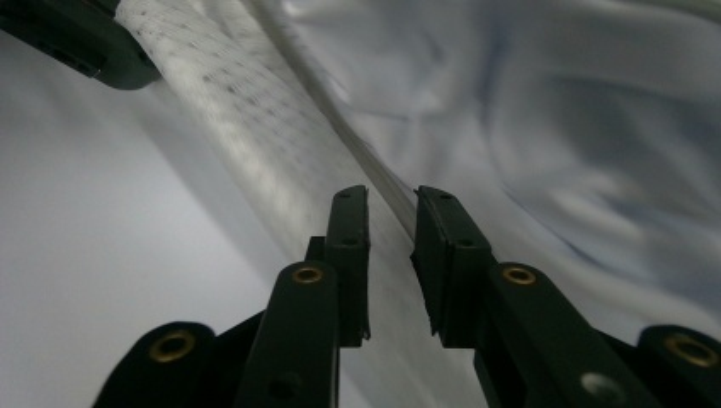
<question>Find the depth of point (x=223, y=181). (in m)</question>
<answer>0.153</answer>
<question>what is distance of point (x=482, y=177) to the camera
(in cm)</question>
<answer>14.5</answer>
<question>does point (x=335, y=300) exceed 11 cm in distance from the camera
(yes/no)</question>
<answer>no</answer>
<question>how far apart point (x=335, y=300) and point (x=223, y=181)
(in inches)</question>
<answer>4.2</answer>
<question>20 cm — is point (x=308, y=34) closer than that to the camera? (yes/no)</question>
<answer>yes</answer>
